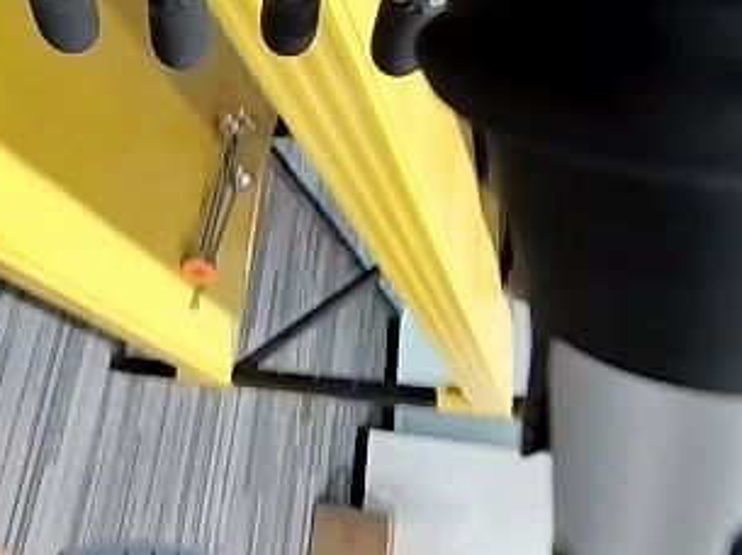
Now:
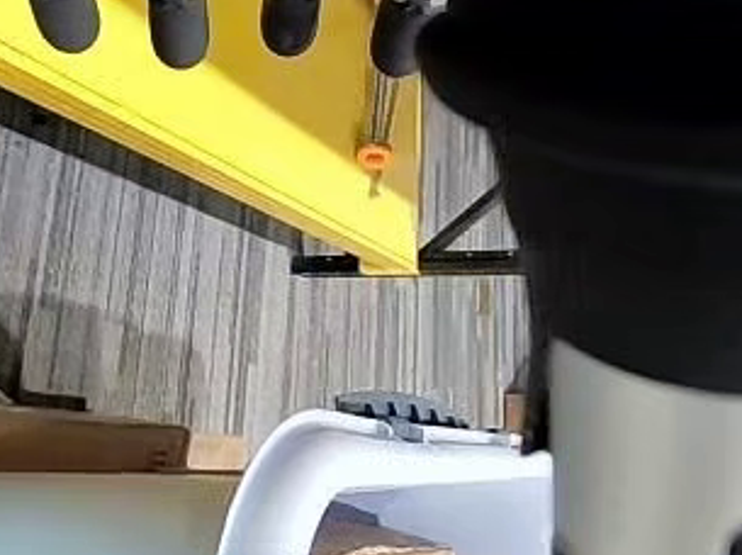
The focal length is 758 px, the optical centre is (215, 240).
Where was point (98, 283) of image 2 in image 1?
out of view
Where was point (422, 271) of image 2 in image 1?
[236, 384]
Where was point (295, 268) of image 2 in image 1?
[114, 365]
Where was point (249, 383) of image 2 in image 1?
[44, 483]
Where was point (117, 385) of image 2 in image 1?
out of view
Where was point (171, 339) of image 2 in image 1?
out of view
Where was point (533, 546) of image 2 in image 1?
out of view
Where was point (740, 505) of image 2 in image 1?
on the gripper
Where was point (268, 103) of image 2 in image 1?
[90, 213]
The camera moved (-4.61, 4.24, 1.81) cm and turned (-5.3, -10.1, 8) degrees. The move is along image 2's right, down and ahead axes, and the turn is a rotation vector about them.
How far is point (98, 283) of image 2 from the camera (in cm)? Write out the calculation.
Same point in image 1: out of view, so can't triangulate
Estimated depth ≈ 75.7 cm
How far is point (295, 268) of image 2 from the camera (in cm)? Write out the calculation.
Same point in image 1: (114, 365)
Lens distortion: small
With the camera's turn undone = (114, 365) rotated by (5.3, 10.1, -8) degrees = (261, 297)
Disparity in x = 261 - 295 = -34 px
Pixels from centre = 261 - 215 = 46 px
Depth = (focal length × move right - pixels from centre × move ahead) / disparity = (758 × (-4.61) - 46 × 1.81) / (-34) = (-3494.38 - 83.26) / (-34) = -3577.64 / (-34) = 105.2 cm
